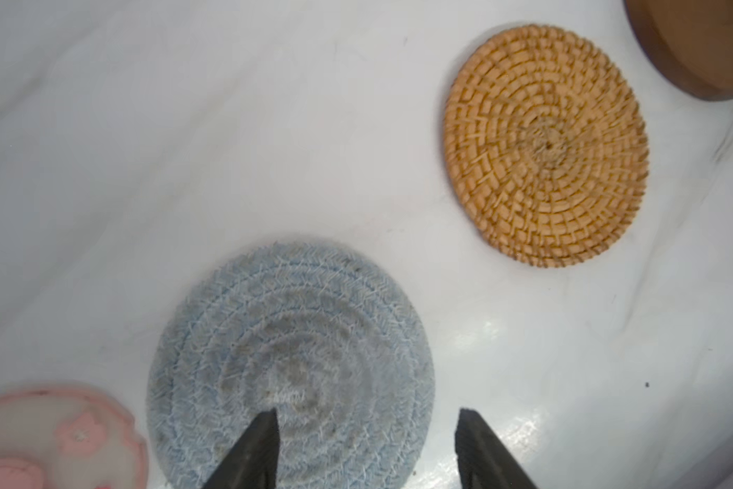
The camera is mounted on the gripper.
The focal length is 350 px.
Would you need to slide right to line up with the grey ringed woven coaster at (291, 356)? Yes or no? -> no
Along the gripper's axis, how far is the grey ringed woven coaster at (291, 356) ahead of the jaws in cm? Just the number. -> 3.8
